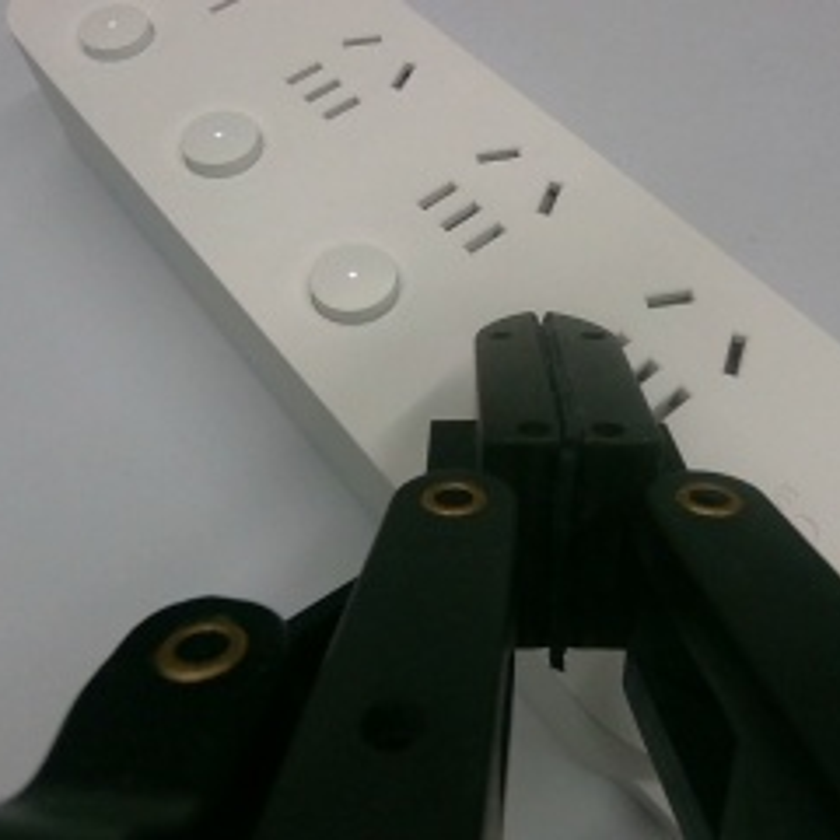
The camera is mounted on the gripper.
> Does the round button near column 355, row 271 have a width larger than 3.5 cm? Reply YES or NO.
NO
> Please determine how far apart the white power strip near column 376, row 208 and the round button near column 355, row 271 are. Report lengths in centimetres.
1.5
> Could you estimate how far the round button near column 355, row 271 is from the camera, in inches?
4.9
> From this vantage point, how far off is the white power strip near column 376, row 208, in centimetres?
13.3
